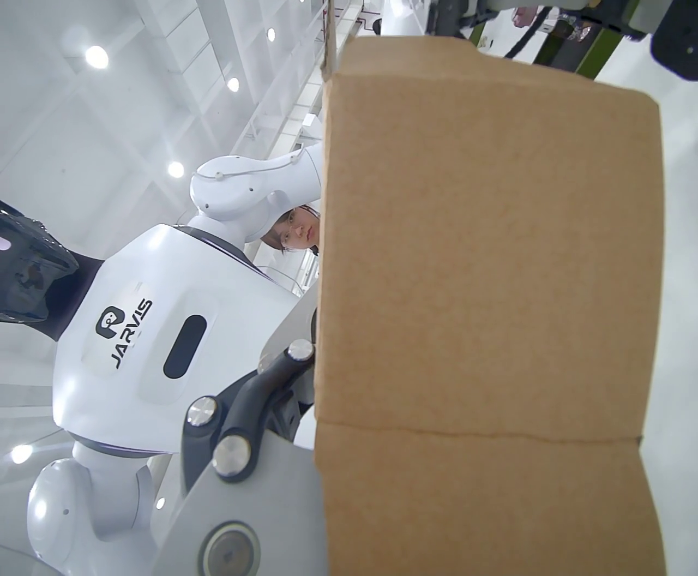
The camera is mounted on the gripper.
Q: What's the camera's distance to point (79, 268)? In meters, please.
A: About 0.36 metres from the camera.
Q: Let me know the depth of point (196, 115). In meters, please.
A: Depth: 3.92 metres.
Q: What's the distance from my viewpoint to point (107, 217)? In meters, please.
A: 3.41 metres from the camera.
